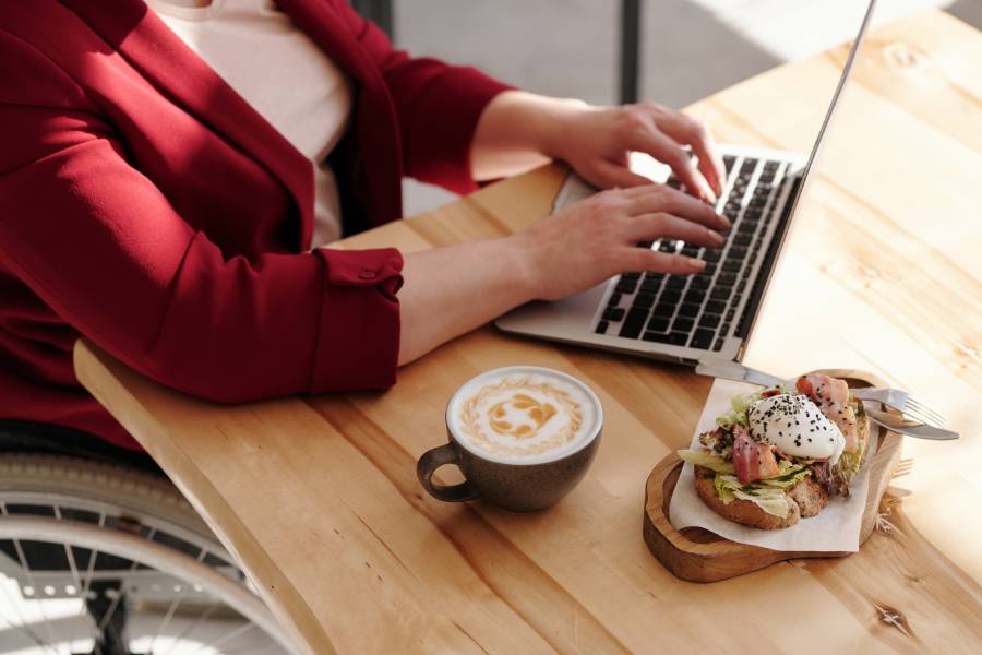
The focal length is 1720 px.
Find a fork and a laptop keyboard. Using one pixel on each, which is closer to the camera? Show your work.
Fork: at (862, 392), depth ≈ 116.8 cm
Laptop keyboard: at (720, 275), depth ≈ 130.3 cm
Compare the depths: 116.8 < 130.3
Closer to the camera: fork
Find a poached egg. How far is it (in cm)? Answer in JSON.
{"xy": [795, 427], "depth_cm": 109.6}
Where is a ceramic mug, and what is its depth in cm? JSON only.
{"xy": [516, 438], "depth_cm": 110.9}
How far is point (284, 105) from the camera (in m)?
1.43
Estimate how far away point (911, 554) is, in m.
1.10
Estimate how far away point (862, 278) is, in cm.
130.4
